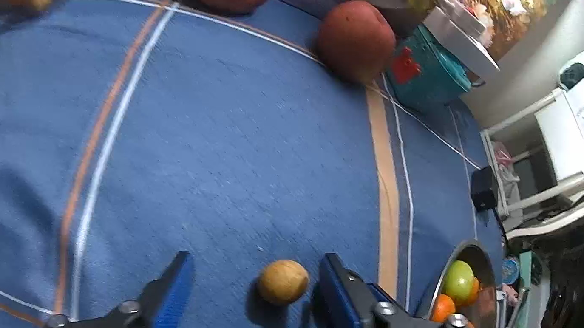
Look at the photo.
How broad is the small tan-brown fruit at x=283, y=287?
2.6 cm

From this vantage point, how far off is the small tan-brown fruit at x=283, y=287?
12.1 cm

